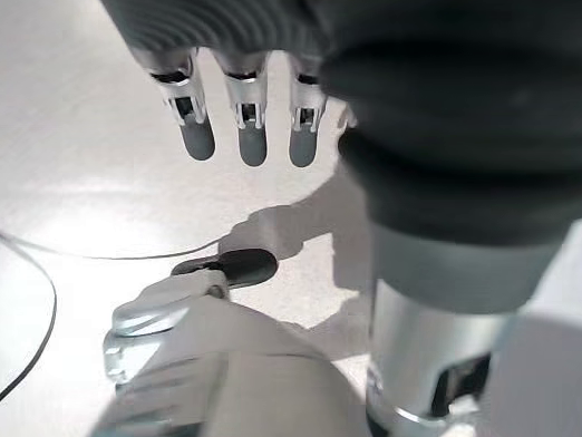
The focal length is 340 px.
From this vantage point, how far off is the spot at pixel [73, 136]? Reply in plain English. 62.5 centimeters, roughly.
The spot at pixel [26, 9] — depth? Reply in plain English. Looks like 62.5 centimeters.
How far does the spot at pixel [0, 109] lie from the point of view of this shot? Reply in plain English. 60.2 centimeters, roughly.
